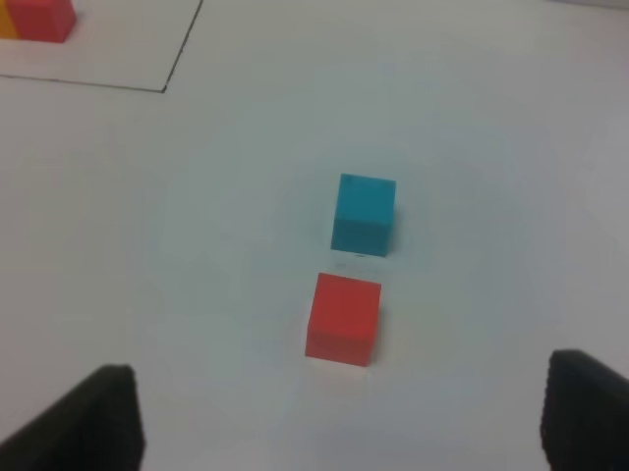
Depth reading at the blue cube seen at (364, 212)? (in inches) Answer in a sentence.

The camera depth at the blue cube seen at (364, 212) is 16.2 inches.

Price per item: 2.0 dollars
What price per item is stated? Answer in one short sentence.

The stated price is 2.0 dollars per item.

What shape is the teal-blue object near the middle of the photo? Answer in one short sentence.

It is shaped like a cube.

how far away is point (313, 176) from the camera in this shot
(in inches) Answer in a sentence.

From where the picture was taken, point (313, 176) is about 19.1 inches away.

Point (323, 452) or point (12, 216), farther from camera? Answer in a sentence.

When point (323, 452) and point (12, 216) are compared by camera distance, the farther is point (12, 216).

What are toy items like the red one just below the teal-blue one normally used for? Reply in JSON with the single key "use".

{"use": "stacking and building"}

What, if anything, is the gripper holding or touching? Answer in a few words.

Nothing at all

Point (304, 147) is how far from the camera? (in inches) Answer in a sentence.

Relative to the camera, point (304, 147) sits at a depth of 19.9 inches.

